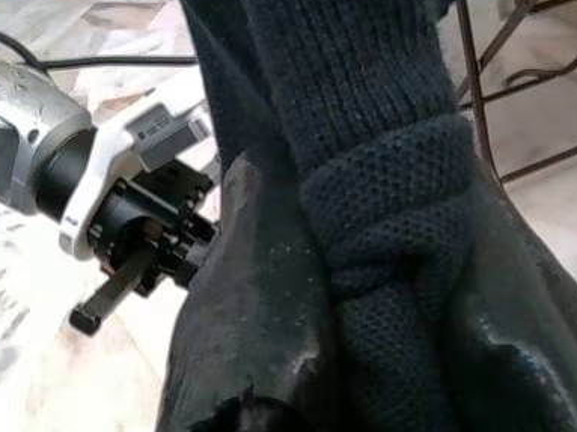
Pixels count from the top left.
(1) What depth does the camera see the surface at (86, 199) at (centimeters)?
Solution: That's 27.4cm.
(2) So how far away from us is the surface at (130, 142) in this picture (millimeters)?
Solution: 267mm, roughly.
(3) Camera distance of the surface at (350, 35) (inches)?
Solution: Close to 2.4in.
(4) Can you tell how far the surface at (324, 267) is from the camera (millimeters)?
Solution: Looks like 63mm.
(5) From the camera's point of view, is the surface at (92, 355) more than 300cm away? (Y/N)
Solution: N.
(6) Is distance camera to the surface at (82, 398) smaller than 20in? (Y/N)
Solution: N.
